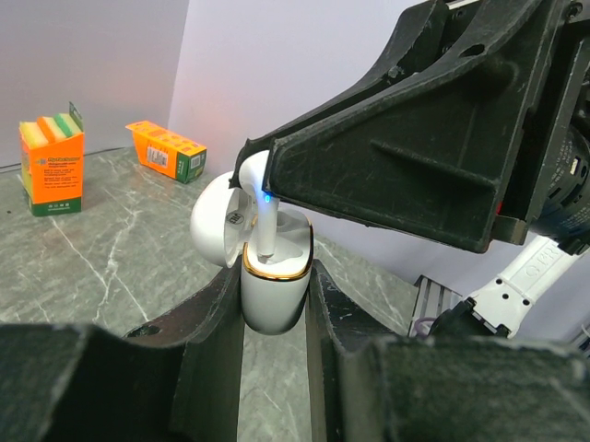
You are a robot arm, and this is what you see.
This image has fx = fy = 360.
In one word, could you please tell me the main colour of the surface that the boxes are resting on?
Grey
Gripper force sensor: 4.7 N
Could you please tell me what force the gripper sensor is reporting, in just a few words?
4.7 N
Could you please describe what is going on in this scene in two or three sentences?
A black gripper at the bottom of the view is holding a small, open white case with gold trim, while another black gripper from the right holds a white earbud-like item at the case. Behind them, two orange and green boxes rest on a grey surface with pale veins. A plain, light-coloured wall or panel is in the background.
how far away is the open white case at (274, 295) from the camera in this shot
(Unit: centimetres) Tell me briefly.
11.0 centimeters, roughly.
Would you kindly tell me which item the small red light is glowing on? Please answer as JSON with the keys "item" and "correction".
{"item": "the white earbud-like item at the open case", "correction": "The small light is blue, not red."}
